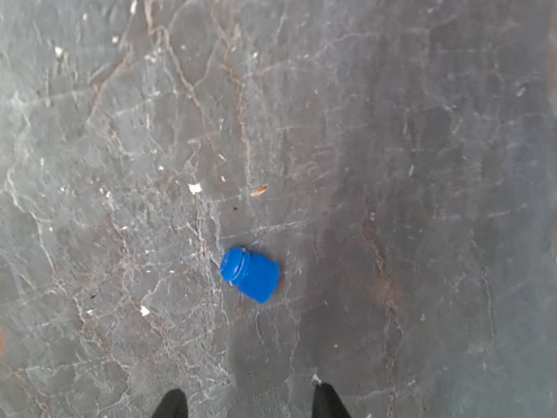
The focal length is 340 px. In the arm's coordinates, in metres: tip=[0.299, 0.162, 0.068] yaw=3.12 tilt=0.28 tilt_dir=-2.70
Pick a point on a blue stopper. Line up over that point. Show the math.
Blue stopper: pixel (250, 272)
Spot straight below the gripper: (212, 300)
Offset right in the picture ≈ 0.016 m
Offset up in the picture ≈ 0.012 m
Picture right, in the arm's axes = (cos(yaw), sin(yaw)) = (cos(3.12), sin(3.12)) = (-1.000, 0.022)
Picture up, in the arm's axes = (-sin(yaw), cos(yaw)) = (-0.022, -1.000)
Move = offset right × picture right + offset up × picture up = 0.016 × (-1.000, 0.022) + 0.012 × (-0.022, -1.000) = (-0.016, -0.012) m
New position = tip + move = (0.299, 0.162) + (-0.016, -0.012) = (0.283, 0.150) m
Distance to move = √((-0.016)² + (-0.012)²) = 0.02000 m
Already lined up (within 0.02 m)? 0.02000 ≥ 0.02, so no
